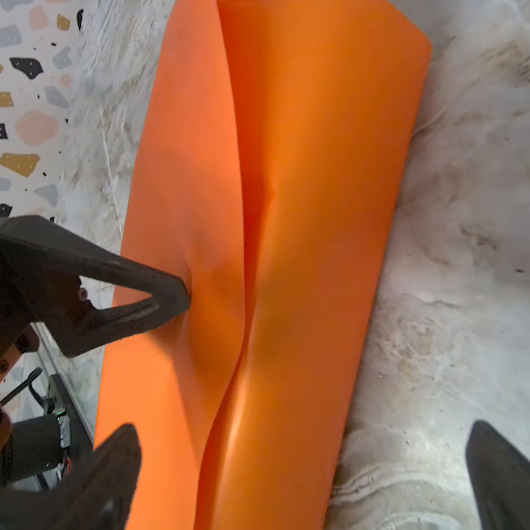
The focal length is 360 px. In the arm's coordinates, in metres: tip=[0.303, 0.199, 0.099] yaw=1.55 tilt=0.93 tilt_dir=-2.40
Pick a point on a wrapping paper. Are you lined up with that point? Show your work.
Wrapping paper: at (292, 71)
Spot straight below the gripper: (437, 387)
Offset right in the picture ≈ -0.010 m
Offset up in the picture ≈ 0.107 m
Picture right, in the arm's axes = (cos(yaw), sin(yaw)) = (cos(1.55), sin(1.55)) = (0.021, 1.000)
Picture up, in the arm's axes = (-sin(yaw), cos(yaw)) = (-1.000, 0.021)
Move = offset right × picture right + offset up × picture up = -0.010 × (0.021, 1.000) + 0.107 × (-1.000, 0.021) = (-0.107, -0.008) m
Goal = tip + move = (0.303, 0.199) + (-0.107, -0.008) = (0.196, 0.191) m
Length of the move = √((-0.107)² + (-0.008)²) = 0.107 m
Lined up (within 0.02 m)? 0.107 ≥ 0.02, so no
